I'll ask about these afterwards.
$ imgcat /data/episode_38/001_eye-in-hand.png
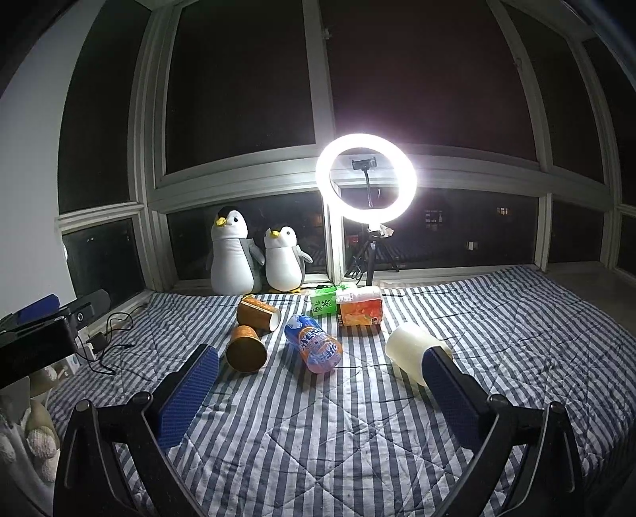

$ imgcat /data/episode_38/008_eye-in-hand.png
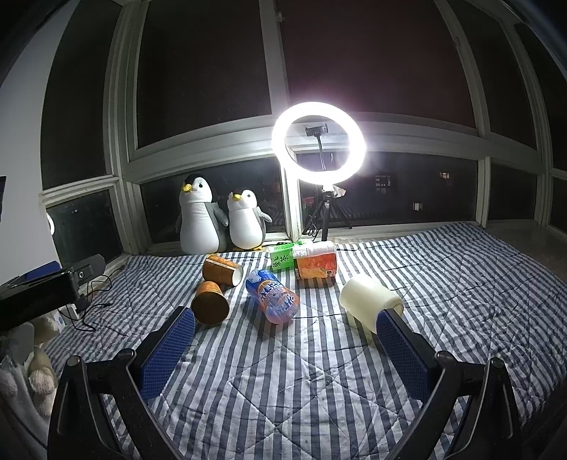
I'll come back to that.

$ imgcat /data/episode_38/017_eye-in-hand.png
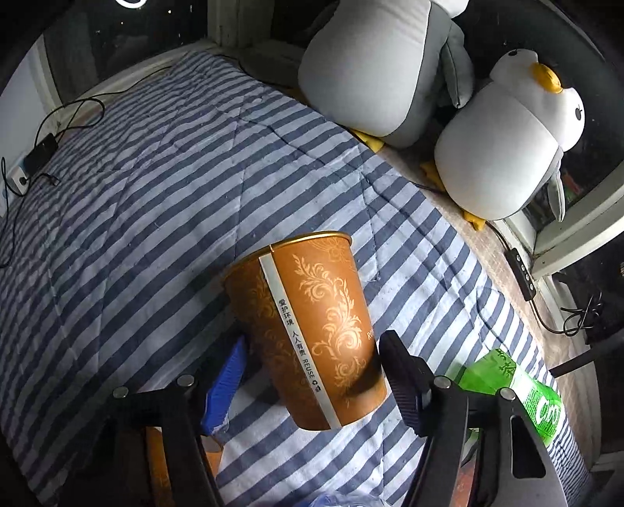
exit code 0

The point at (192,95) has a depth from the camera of 8.9 inches.
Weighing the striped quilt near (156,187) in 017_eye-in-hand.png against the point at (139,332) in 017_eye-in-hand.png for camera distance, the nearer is the point at (139,332) in 017_eye-in-hand.png.
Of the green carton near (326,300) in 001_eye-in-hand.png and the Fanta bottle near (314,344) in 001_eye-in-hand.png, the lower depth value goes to the Fanta bottle.
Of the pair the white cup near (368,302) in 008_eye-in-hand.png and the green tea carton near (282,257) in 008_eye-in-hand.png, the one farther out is the green tea carton.
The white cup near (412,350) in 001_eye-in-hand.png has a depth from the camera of 13.7 inches.
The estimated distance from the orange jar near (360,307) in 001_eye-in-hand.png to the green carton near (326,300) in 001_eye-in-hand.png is 4.3 inches.
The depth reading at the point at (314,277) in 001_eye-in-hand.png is 34.0 inches.
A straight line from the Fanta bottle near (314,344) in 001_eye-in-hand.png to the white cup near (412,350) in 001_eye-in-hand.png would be 6.1 inches long.
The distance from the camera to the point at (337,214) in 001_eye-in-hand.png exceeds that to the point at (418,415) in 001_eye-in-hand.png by 19.1 inches.
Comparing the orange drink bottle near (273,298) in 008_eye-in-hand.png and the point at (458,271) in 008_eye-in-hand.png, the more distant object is the point at (458,271) in 008_eye-in-hand.png.
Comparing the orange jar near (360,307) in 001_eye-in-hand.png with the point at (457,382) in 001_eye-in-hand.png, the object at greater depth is the orange jar near (360,307) in 001_eye-in-hand.png.
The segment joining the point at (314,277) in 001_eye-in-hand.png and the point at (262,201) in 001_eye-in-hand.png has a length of 12.8 inches.
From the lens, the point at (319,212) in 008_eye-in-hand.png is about 29.0 inches away.
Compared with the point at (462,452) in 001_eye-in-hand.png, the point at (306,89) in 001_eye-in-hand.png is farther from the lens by 17.3 inches.
